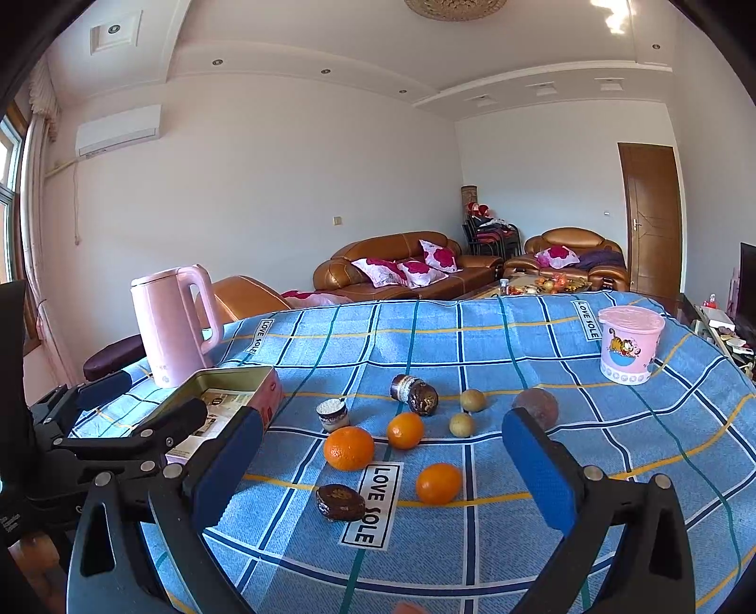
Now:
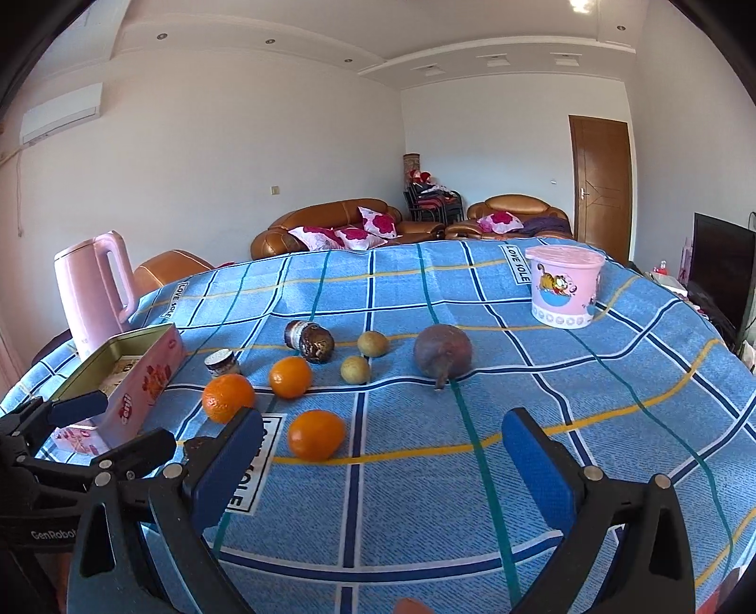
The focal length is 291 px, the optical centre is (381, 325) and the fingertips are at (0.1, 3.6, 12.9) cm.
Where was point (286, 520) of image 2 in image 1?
[416, 553]
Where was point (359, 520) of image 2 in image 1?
[477, 549]
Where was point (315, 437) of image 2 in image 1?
[442, 486]
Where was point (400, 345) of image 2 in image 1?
[495, 401]
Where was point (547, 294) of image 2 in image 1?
[616, 355]
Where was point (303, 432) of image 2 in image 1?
[431, 482]
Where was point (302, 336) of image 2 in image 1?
[412, 392]
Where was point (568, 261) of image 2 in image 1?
[635, 326]
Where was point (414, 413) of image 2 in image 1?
[514, 464]
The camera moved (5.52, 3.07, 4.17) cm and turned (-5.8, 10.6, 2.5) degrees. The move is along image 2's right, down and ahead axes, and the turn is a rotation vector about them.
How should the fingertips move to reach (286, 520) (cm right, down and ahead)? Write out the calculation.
Match in image 1: (416, 553)
Lens distortion: too large to triangulate
Estimated depth ≈ 13.1 cm
Right of the camera ≈ -5.4 cm
Down from the camera ≈ 11.1 cm
From the fingertips = (right, down, depth) - fingertips = (-5.4, 11.1, 13.1) - (0.1, 3.6, 12.9) = (-5.5, 7.5, 0.2) cm
Between the fingers? no
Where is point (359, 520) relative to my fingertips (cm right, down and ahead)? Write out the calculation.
Match in image 1: (477, 549)
Lens distortion: too large to triangulate
Estimated depth ≈ 13.1 cm
Right of the camera ≈ -1.2 cm
Down from the camera ≈ 10.6 cm
From the fingertips = (right, down, depth) - fingertips = (-1.2, 10.6, 13.1) - (0.1, 3.6, 12.9) = (-1.3, 7.0, 0.2) cm
Between the fingers? no
